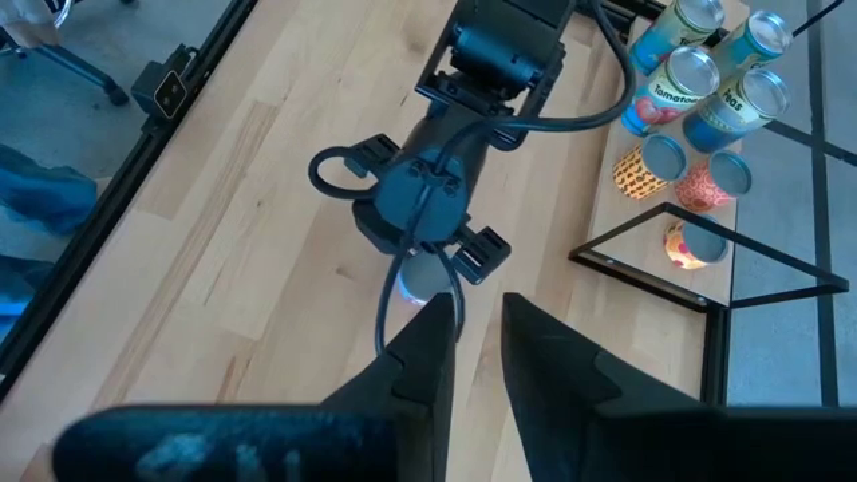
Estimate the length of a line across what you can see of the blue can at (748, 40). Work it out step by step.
Actual size ≈ 5.8 cm
Opposite edges: (741, 25), (761, 65)
Apparent size = √((761 - 741)² + (65 - 25)²) = 45 px
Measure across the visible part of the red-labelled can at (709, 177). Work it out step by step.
Actual size ≈ 5.9 cm
Opposite edges: (701, 162), (724, 204)
Apparent size = √((724 - 701)² + (204 - 162)²) = 48 px
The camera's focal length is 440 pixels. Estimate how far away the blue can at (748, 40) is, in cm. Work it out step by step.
Distance from the camera = focal length × actual size / apparent size = 440 × 5.8 / 45 = 56.7 cm
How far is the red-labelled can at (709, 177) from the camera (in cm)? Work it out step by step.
Distance from the camera = focal length × actual size / apparent size = 440 × 5.9 / 48 = 54.1 cm
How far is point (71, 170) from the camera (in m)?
1.116
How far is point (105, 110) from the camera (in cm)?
129.7
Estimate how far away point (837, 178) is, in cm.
196.2
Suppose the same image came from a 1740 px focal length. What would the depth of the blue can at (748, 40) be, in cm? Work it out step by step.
Distance from the camera = focal length × actual size / apparent size = 1740 × 5.8 / 45 = 224.3 cm
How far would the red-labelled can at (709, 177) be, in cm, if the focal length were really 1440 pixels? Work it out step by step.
Distance from the camera = focal length × actual size / apparent size = 1440 × 5.9 / 48 = 177.0 cm
